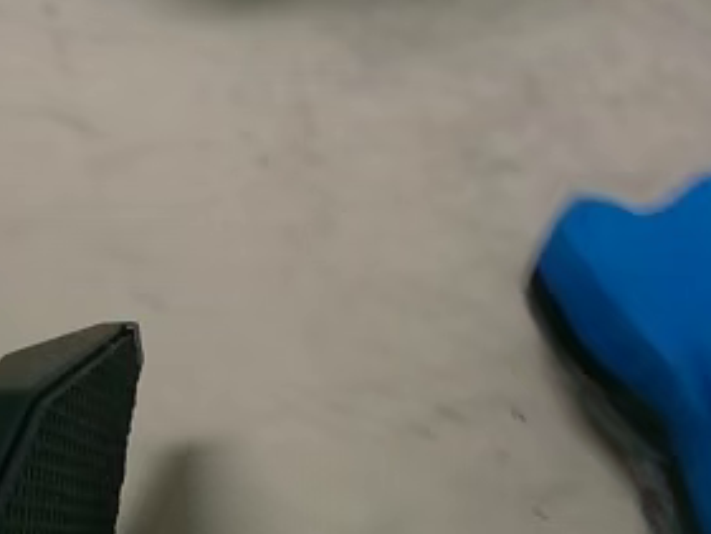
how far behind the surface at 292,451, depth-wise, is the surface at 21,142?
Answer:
2.7 centimeters
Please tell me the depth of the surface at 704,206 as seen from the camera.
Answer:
13.2 centimeters
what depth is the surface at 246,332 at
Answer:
12.7 centimeters
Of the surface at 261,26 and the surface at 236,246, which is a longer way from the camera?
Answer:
the surface at 261,26
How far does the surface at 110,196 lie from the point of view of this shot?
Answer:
13.9 centimeters
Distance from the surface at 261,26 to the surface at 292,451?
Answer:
8.2 centimeters
